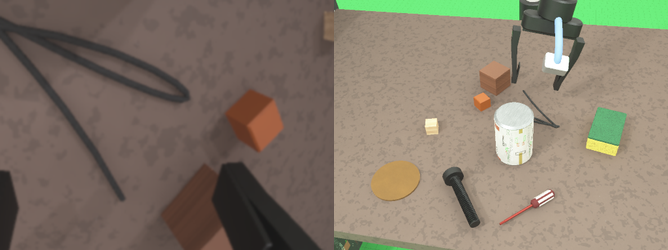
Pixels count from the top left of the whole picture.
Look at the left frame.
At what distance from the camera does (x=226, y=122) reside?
0.22 m

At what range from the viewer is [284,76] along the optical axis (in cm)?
22.9

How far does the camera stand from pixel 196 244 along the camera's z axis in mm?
183

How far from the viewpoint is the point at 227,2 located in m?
0.18

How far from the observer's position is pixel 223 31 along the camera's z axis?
0.19m

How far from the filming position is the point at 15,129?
149 millimetres
